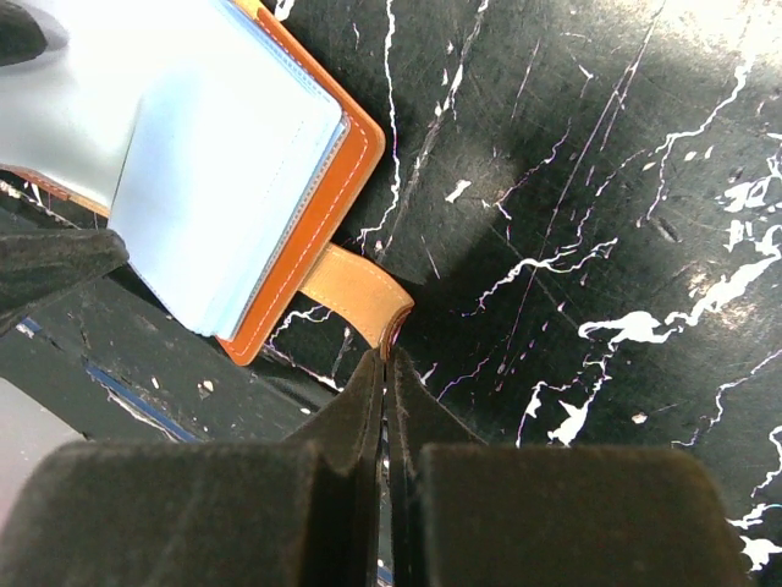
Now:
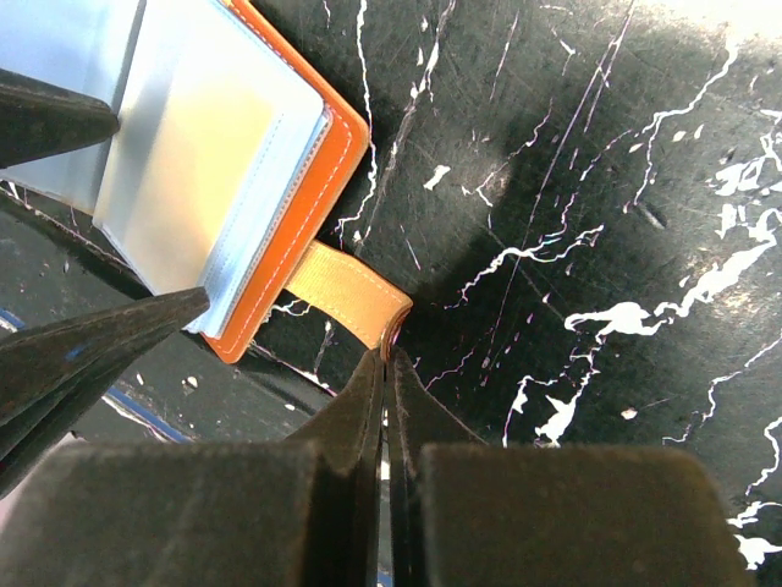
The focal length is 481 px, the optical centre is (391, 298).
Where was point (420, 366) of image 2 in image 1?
[437, 371]
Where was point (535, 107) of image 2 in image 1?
[554, 126]
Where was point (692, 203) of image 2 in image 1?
[701, 219]
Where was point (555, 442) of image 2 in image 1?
[566, 445]
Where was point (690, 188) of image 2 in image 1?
[701, 205]
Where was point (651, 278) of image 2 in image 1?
[663, 288]
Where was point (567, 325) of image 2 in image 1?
[581, 333]
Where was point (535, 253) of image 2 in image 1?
[551, 264]
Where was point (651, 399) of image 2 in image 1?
[661, 404]
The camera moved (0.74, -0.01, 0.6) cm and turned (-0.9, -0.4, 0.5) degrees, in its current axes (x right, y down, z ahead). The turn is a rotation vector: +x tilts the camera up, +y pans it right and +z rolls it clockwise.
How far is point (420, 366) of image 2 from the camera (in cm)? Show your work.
Match in image 1: (437, 371)
Lens distortion: small
Corrected for the turn = (437, 371) rotated by (0.9, 0.4, -0.5) degrees = (441, 363)
Shift in x = 441 - 420 = 21 px
Pixels from centre = 441 - 391 = 50 px
Depth = (focal length * move right - pixels from centre * move ahead) / shift = (481 * 0.74 - 50 * 0.6) / 21 = (355.94 - 30) / 21 = 325.94 / 21 = 15.5 cm
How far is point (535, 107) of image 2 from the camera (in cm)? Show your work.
Match in image 1: (554, 126)
Lens distortion: small
Corrected for the turn = (554, 126) rotated by (0.9, 0.4, -0.5) degrees = (557, 116)
Shift in x = 557 - 535 = 22 px
Pixels from centre = 557 - 391 = 166 px
Depth = (focal length * move right - pixels from centre * move ahead) / shift = (481 * 0.74 - 166 * 0.6) / 22 = (355.94 - 99.6) / 22 = 256.34 / 22 = 11.7 cm
